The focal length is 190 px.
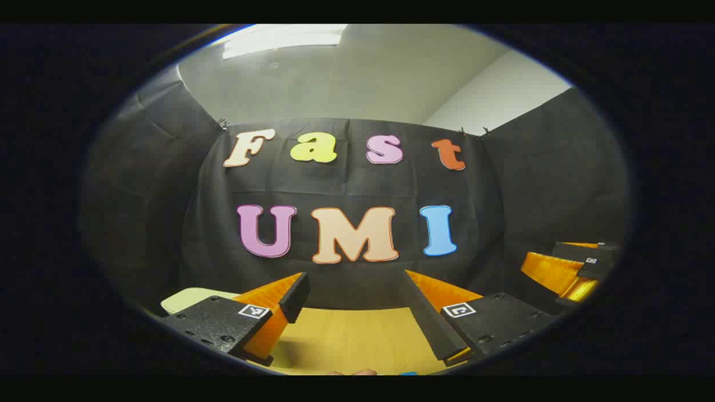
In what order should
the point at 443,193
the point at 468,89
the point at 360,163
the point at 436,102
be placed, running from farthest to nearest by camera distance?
1. the point at 436,102
2. the point at 468,89
3. the point at 360,163
4. the point at 443,193

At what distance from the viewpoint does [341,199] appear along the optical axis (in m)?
0.775

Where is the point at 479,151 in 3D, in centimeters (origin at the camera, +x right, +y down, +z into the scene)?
(70.9, -32.6, 84.9)

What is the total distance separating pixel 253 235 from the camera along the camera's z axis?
70.2 centimetres

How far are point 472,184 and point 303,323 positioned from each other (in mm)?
1071

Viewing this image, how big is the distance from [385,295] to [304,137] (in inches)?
39.38

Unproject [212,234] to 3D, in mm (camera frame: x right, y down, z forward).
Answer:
(-732, 189, 689)

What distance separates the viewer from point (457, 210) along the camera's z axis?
73.1 cm

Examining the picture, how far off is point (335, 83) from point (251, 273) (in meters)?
2.457

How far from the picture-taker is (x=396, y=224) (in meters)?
0.736

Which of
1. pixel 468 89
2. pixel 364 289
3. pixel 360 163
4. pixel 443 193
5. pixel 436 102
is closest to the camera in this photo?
pixel 364 289

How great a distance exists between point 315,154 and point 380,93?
6.430ft

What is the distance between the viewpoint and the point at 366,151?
2.981 feet

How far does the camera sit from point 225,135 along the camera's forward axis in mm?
914

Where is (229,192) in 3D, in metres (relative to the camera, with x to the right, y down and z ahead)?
(-0.645, -0.052, 0.750)

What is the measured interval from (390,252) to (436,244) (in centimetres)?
20.3

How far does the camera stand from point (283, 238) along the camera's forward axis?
69.8 cm

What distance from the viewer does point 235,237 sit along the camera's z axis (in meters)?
0.696

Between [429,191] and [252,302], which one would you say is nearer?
[252,302]

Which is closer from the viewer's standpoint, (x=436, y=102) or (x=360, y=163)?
(x=360, y=163)

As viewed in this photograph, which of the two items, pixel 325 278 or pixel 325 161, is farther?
pixel 325 161

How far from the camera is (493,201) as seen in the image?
2.384ft

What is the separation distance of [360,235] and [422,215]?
282mm
